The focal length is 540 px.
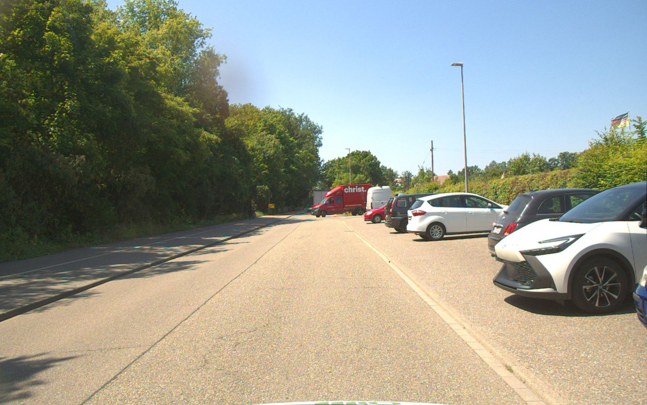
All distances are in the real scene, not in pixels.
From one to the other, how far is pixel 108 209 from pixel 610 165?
2023 cm

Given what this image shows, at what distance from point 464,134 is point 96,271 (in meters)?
21.4

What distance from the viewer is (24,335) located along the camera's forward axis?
7076mm

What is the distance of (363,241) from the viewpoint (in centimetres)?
2122

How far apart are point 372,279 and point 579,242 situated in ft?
14.9

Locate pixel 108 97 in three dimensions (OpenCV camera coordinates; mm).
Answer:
(-9697, -4254, 23957)

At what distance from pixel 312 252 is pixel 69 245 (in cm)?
1017

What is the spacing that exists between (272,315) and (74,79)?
1960 cm

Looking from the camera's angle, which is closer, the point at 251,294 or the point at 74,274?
the point at 251,294

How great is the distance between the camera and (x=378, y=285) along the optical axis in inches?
389

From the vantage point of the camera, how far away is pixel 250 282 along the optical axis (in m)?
10.4

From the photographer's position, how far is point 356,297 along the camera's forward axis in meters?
8.65

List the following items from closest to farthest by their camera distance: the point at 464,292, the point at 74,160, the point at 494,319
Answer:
1. the point at 494,319
2. the point at 464,292
3. the point at 74,160

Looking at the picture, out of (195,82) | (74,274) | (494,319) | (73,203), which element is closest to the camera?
(494,319)

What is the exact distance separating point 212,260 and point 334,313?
892 centimetres

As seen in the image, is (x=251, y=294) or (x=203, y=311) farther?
(x=251, y=294)

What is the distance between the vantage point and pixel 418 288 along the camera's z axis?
9.52 meters

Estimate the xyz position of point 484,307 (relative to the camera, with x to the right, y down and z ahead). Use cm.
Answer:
(219, 145, 765)

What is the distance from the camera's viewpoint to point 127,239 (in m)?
26.0

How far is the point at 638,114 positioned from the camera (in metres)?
15.6

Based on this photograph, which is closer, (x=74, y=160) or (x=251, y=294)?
(x=251, y=294)

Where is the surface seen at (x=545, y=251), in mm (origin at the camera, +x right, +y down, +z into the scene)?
(2711, 618, 6801)

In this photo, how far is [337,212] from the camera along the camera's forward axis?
6159cm
